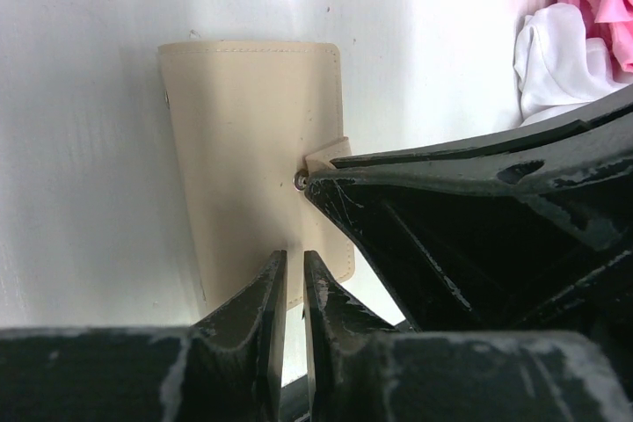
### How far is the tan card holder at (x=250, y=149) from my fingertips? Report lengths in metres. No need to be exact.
0.05 meters away.

